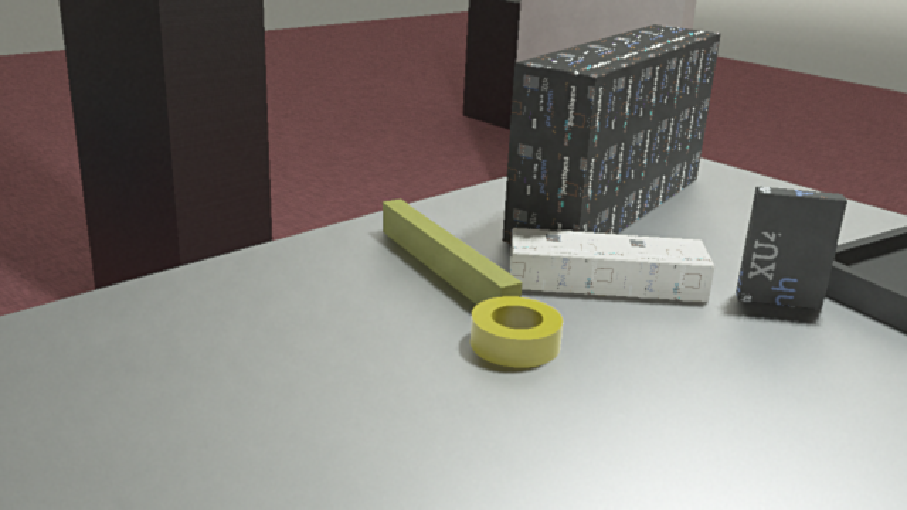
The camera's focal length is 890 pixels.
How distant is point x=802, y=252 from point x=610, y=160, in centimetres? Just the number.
15.4
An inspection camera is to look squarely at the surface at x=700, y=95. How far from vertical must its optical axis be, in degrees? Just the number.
90
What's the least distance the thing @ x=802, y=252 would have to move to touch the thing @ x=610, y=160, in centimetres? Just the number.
11.3
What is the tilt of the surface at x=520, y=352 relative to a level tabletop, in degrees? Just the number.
90
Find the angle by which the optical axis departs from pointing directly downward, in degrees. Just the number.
67
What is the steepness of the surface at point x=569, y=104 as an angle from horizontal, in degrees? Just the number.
90
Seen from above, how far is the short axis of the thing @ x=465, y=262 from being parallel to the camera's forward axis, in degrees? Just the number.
60
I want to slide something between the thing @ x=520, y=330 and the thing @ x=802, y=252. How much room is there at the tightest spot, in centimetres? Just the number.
14.9
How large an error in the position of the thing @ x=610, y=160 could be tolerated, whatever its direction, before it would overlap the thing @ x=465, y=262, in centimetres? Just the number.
6.0
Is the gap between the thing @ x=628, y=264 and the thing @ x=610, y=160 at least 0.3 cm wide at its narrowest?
yes
